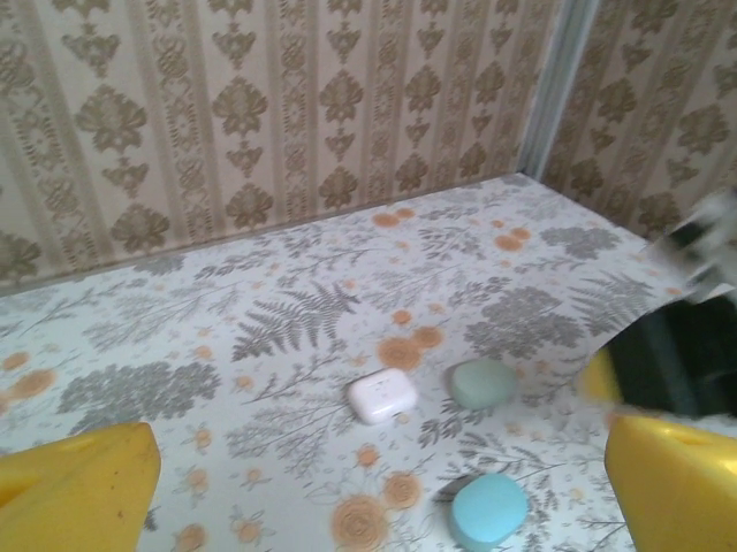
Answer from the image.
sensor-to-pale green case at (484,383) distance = 16.1 inches
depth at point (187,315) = 18.8 inches
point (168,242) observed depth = 23.3 inches
